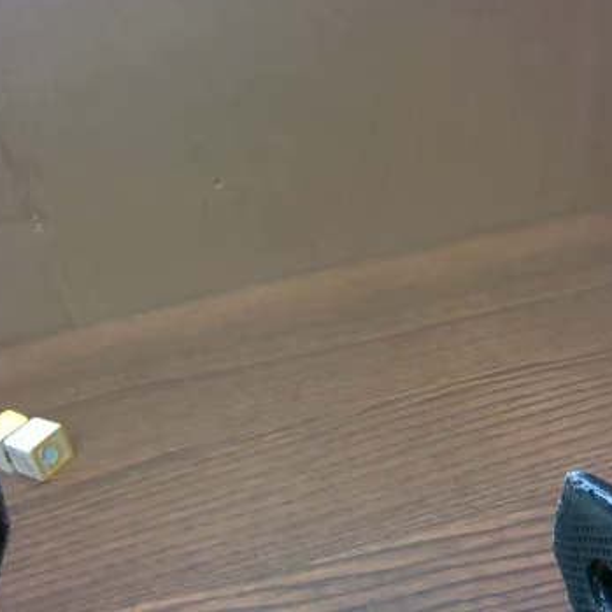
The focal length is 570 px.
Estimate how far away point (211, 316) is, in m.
0.586
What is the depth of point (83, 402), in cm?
48.8
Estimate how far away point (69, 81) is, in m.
0.538
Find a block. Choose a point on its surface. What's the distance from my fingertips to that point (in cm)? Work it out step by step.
Where the fingertips would meet: at (276, 502), depth ≈ 9.5 cm
Block: at (39, 448), depth ≈ 39.6 cm
Forward = object depth - fingertip depth = 39.6 - 9.5 = 30.1 cm
Right of the fingertips ≈ -16.6 cm
Down from the fingertips ≈ 7.3 cm
Straight-line distance = √(forward² + right² + down²) = √(30.1² + (-16.6)² + 7.3²) = 35.1 cm
